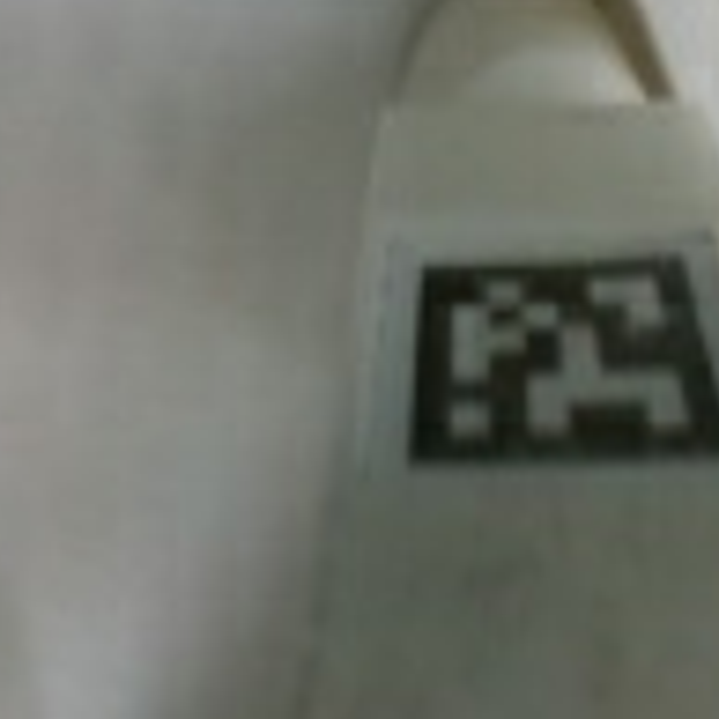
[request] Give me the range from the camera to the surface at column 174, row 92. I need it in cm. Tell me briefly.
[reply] 14.5 centimetres from the camera.
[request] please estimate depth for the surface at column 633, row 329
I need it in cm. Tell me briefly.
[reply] 8.6 centimetres or so.
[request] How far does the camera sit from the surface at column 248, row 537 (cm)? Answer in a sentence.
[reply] It's about 15.7 centimetres away.
